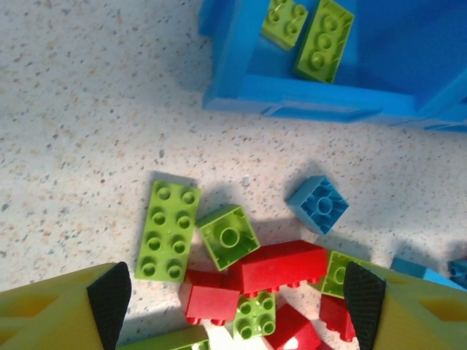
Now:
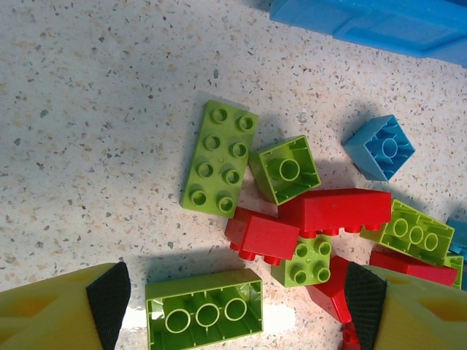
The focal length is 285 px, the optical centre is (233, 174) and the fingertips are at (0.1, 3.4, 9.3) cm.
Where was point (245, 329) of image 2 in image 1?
out of view
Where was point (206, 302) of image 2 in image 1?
out of view
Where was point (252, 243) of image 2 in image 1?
[196, 310]
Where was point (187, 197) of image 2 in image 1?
[138, 270]
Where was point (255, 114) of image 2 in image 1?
[198, 187]
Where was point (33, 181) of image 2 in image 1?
out of view
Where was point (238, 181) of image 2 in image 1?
[185, 250]
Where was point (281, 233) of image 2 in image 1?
[222, 298]
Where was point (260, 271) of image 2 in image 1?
[209, 328]
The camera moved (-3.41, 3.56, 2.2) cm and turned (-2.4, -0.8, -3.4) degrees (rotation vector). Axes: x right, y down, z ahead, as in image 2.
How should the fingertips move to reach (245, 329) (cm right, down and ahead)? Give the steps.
Match in image 1: out of view, so can't triangulate
Depth: about 16.1 cm
Right of the camera = (x - centre x) * depth / focal length = (245 - 233) * 16.1 / 285 = 0.7 cm
Down from the camera = (y - centre y) * depth / focal length = (329 - 174) * 16.1 / 285 = 8.8 cm
From the fingertips = (right, down, depth) - fingertips = (0.7, 8.8, 16.1) - (0.1, 3.4, 9.3) = (0.6, 5.4, 6.8) cm
Between the fingers? no
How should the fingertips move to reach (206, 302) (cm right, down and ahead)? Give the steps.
Match in image 1: out of view, so can't triangulate
Depth: about 15.3 cm
Right of the camera = (x - centre x) * depth / focal length = (206 - 233) * 15.3 / 285 = -1.4 cm
Down from the camera = (y - centre y) * depth / focal length = (302 - 174) * 15.3 / 285 = 6.9 cm
From the fingertips = (right, down, depth) - fingertips = (-1.4, 6.9, 15.3) - (0.1, 3.4, 9.3) = (-1.5, 3.5, 6.0) cm
Between the fingers? no
